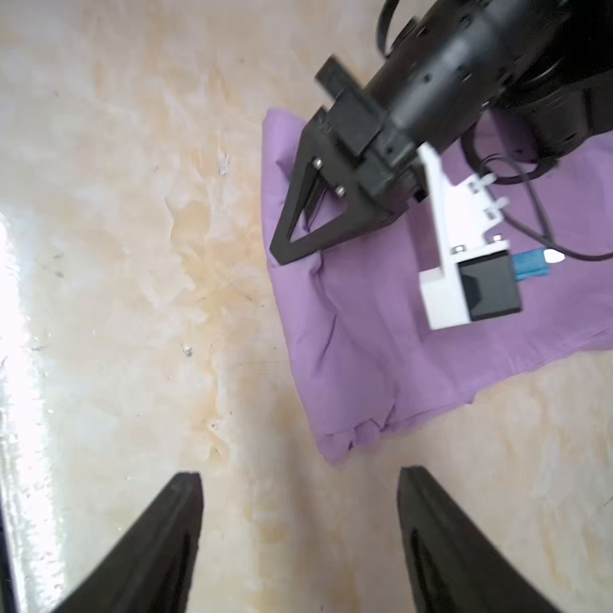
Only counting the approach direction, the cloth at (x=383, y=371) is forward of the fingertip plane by sixteen centimetres.
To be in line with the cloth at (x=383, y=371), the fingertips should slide seven centimetres to the right.
